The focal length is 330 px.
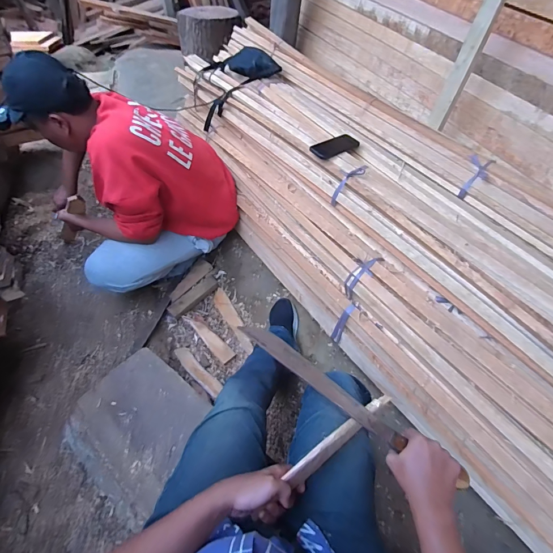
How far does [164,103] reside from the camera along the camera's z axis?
2263mm

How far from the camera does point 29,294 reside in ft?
4.361

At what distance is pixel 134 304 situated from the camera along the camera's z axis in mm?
1327

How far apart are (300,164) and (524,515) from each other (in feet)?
3.571

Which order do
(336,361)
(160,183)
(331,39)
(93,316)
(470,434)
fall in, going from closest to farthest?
(470,434) → (160,183) → (336,361) → (93,316) → (331,39)

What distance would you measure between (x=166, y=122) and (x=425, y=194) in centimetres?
85.8

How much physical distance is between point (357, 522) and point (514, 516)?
43.7 cm

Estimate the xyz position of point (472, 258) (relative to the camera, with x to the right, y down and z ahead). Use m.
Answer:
(0.471, -0.044, 0.793)

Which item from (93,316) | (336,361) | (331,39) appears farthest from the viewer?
(331,39)

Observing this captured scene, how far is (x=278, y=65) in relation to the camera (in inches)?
56.49

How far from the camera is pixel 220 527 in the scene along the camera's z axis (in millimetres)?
508

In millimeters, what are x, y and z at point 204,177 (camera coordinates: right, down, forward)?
(-251, -346, 1157)

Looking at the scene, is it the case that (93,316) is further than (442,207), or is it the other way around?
(93,316)

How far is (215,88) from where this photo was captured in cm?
149.2

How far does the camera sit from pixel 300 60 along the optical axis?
1.397 m

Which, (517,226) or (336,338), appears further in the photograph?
(336,338)

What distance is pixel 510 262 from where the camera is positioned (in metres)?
0.774

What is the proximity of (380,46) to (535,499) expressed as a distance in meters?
1.521

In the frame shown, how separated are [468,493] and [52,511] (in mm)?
1095

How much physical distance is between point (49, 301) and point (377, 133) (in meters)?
1.419

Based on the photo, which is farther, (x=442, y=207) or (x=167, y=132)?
(x=167, y=132)

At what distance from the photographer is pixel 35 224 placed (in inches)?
64.12

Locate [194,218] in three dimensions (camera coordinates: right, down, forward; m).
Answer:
(-0.301, -0.212, 1.206)
